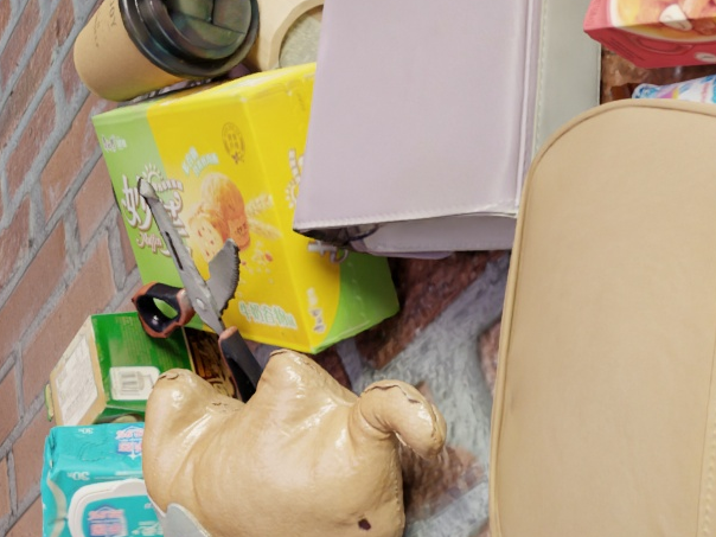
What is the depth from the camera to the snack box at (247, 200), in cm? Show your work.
Edge pixels: (218, 82), (307, 353)
Physical size across the line of sight ≈ 18.3 cm
Size in the image = √((307 - 218)² + (353 - 82)²) = 285 px
Focal length ≈ 1090 px
Depth = focal length · physical size / size in the image = 1090 · 18.3 / 285 = 70.0 cm
